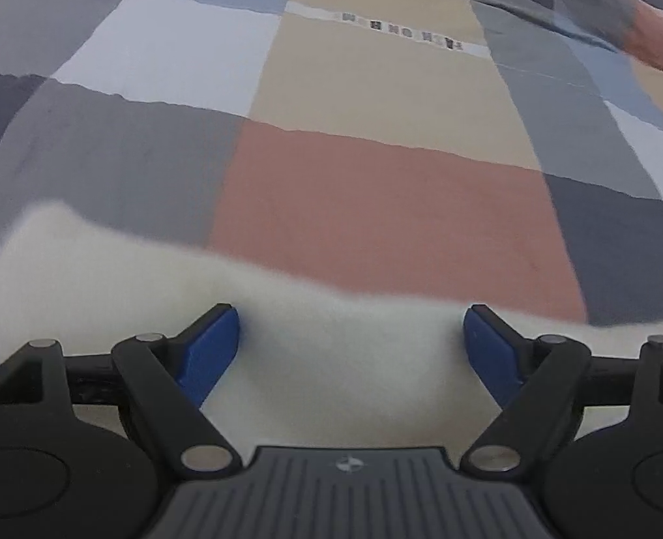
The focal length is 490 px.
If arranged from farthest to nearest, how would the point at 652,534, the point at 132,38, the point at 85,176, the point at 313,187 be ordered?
the point at 132,38 → the point at 313,187 → the point at 85,176 → the point at 652,534

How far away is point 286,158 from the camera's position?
317 mm

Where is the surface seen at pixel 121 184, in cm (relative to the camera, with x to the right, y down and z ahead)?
(-12.6, -4.8, 27.1)

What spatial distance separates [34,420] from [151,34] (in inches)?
15.64

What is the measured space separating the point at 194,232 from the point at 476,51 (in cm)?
40.0

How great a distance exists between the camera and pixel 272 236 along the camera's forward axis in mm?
276

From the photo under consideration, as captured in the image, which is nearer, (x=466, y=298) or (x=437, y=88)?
(x=466, y=298)

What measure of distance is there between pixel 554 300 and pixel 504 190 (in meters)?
0.10

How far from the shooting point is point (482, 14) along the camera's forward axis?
1.872ft

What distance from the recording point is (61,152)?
0.27 m

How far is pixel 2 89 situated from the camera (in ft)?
0.95

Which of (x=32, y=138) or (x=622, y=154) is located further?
(x=622, y=154)

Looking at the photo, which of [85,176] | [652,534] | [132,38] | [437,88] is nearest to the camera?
[652,534]

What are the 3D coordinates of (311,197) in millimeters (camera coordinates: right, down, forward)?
(-12, -45, 300)

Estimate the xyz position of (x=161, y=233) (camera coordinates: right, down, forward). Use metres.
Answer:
(-0.093, -0.018, 0.257)

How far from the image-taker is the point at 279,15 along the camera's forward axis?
0.44 m

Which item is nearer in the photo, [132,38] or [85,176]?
[85,176]

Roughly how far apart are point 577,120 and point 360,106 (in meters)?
0.25

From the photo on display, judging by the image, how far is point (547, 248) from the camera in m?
0.32

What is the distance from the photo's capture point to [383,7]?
1.682 feet

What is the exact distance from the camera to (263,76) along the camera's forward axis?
1.216 feet

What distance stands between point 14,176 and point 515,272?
0.32 metres

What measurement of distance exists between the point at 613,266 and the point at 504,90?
0.22 m
